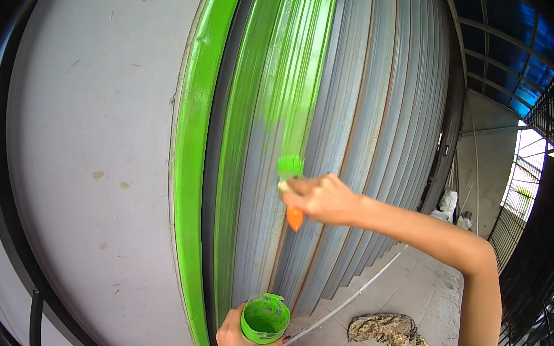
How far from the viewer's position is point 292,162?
0.40 m

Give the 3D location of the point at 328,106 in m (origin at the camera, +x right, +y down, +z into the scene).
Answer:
(0.123, -0.162, 0.466)

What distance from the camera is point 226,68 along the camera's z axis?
0.882ft

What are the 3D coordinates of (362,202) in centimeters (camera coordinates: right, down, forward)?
(12.1, 4.0, 27.1)

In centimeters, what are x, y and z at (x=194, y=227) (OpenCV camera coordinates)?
(-11.7, 7.5, 26.4)

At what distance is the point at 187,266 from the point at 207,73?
27.0cm

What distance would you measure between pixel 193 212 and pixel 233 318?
190 mm

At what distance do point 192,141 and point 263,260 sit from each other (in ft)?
1.18

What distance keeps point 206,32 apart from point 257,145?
248 millimetres

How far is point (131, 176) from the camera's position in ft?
0.64

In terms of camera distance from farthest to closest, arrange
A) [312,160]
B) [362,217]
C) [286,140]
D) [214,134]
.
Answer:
[312,160] > [286,140] > [214,134] > [362,217]

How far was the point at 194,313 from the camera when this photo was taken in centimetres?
30.5

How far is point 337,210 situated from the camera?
27.0 centimetres

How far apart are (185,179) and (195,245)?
0.11 meters

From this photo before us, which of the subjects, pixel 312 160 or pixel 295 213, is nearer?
pixel 295 213

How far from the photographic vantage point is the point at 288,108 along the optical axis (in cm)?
38.0

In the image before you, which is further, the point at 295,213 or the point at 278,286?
the point at 278,286

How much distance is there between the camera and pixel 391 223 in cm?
24.1

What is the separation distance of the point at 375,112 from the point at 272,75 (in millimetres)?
363

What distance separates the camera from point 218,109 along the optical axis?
28.4cm

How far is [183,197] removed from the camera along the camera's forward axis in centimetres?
23.7

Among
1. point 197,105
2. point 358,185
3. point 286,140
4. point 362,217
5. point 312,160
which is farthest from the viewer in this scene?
point 358,185
